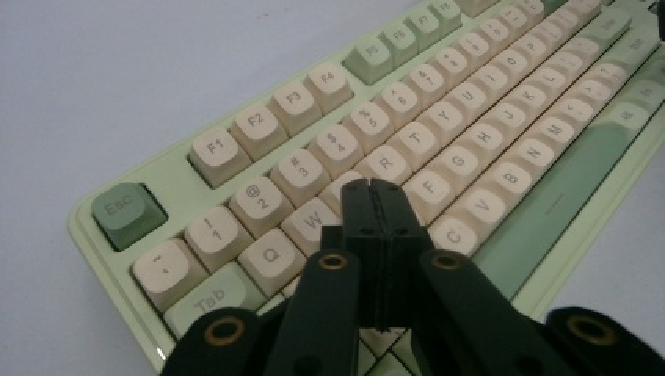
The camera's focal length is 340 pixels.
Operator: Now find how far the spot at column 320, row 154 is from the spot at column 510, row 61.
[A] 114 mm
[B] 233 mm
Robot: A
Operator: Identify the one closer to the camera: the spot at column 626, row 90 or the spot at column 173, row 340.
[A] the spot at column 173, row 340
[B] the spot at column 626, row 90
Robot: A
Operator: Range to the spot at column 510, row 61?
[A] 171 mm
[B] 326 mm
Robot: A
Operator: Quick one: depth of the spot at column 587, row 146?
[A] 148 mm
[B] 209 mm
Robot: A
